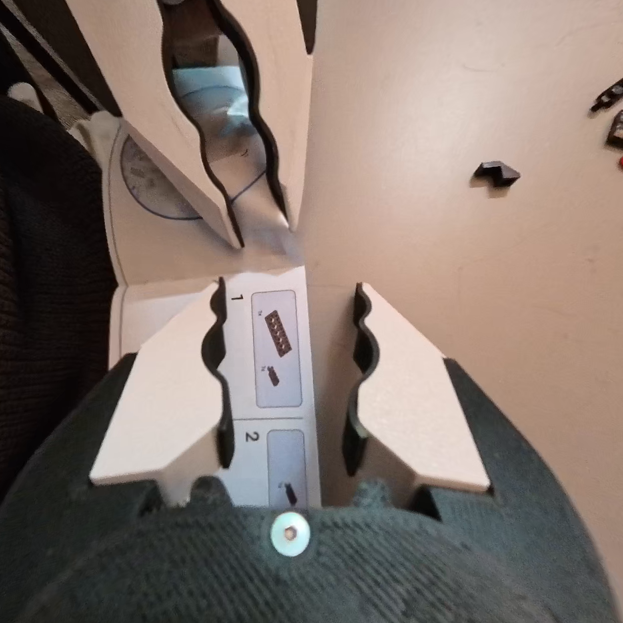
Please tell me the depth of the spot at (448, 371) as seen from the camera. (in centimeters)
The spot at (448, 371) is at a depth of 8.8 cm.
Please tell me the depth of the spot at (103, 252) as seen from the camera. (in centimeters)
The spot at (103, 252) is at a depth of 19.0 cm.
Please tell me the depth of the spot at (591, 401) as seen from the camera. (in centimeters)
The spot at (591, 401) is at a depth of 14.8 cm.
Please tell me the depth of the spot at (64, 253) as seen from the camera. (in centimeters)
The spot at (64, 253) is at a depth of 18.0 cm.
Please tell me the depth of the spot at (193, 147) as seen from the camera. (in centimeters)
The spot at (193, 147) is at a depth of 11.5 cm.
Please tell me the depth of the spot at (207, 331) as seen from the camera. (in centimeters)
The spot at (207, 331) is at a depth of 9.7 cm.
